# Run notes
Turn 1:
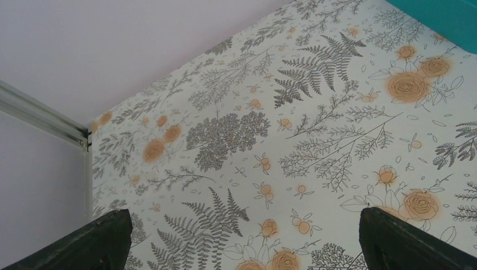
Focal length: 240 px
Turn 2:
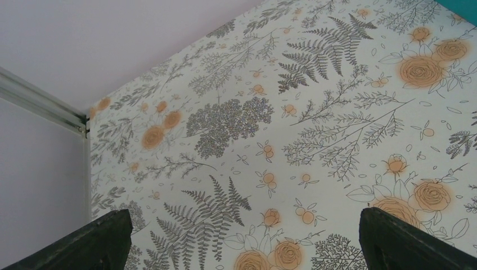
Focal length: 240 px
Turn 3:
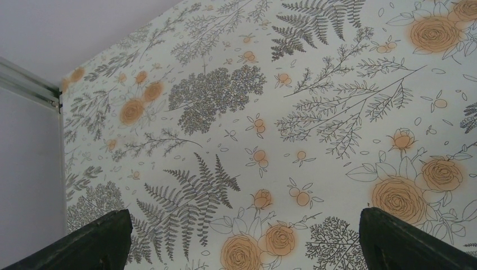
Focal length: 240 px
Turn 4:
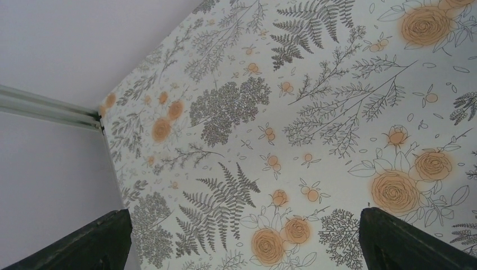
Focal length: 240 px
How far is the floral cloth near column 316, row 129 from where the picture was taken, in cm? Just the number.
27.9
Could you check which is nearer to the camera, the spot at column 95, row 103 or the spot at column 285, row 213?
spot at column 285, row 213
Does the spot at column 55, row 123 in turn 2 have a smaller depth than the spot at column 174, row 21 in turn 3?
no
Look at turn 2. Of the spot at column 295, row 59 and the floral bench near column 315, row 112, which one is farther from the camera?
spot at column 295, row 59
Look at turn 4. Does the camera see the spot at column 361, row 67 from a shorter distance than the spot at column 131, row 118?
yes
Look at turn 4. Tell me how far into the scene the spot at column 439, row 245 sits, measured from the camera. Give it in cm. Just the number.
6.2
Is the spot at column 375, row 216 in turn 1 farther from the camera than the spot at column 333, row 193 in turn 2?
no
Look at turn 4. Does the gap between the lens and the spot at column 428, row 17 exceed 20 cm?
yes
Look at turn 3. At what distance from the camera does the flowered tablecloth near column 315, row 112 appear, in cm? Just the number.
25.2
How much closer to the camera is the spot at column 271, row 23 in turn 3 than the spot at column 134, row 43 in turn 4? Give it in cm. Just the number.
11.5
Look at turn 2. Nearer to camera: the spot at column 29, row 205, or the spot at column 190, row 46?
spot at column 29, row 205
